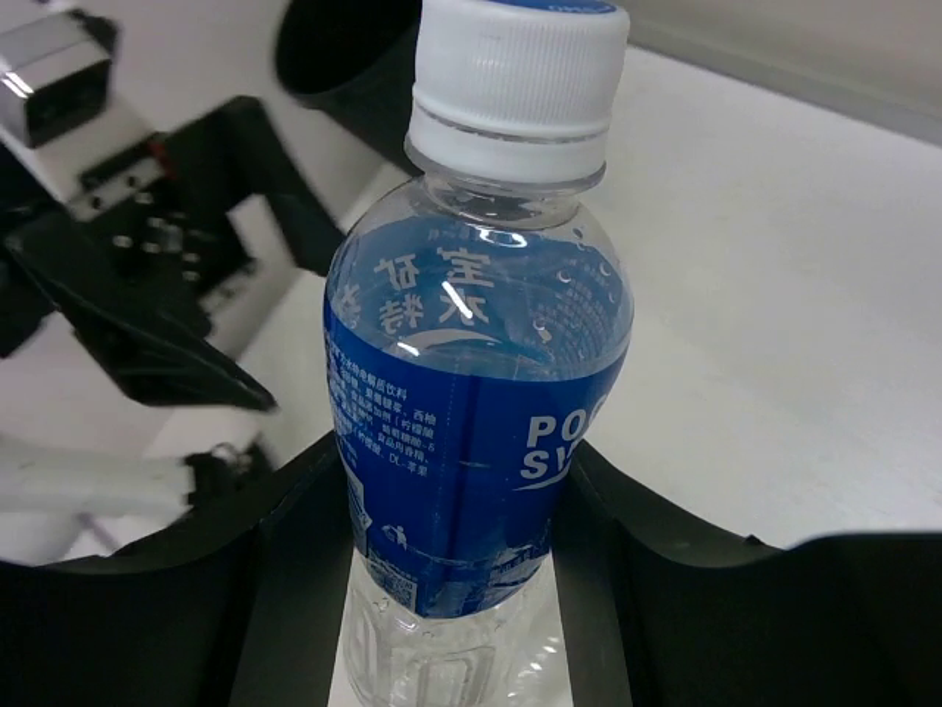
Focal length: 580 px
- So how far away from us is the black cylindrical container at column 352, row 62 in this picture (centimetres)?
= 65.1
